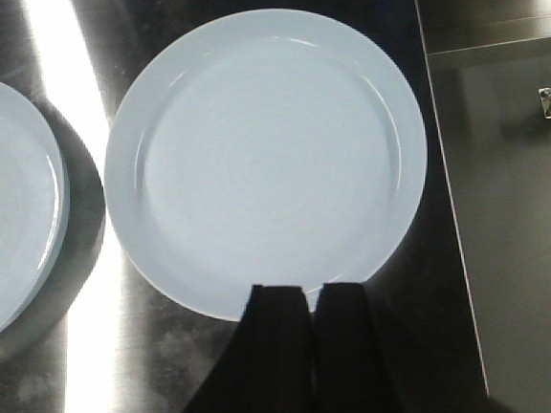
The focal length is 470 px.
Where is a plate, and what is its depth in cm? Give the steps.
Position in the image: (266, 155)
Edges: (105, 189), (424, 133)
Size in the image = √((424 − 105)² + (189 − 133)²) = 324 px
Physical size ≈ 18.5 cm
Depth = focal length × physical size ÷ size in the image = 470 × 18.5 ÷ 324 = 26.8 cm
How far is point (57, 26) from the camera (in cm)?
34.2
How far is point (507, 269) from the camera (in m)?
1.025
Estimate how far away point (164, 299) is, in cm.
27.4
